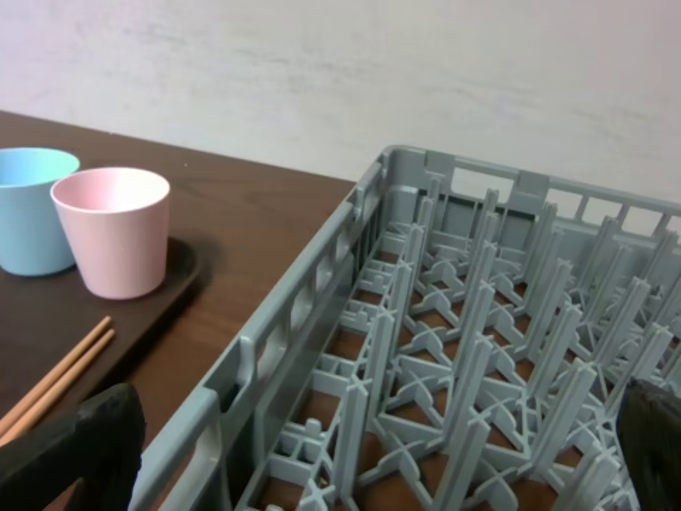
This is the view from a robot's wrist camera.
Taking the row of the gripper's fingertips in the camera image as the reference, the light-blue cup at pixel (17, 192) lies above it.
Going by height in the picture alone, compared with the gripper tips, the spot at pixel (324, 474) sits lower.
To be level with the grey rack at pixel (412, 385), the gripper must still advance 16.4 cm.
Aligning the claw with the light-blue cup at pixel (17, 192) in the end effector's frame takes 25.4 cm left and 2.1 cm down.
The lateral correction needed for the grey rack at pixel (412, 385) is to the right.
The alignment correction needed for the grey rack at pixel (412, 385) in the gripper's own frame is 1.7 cm right and 13.0 cm down.
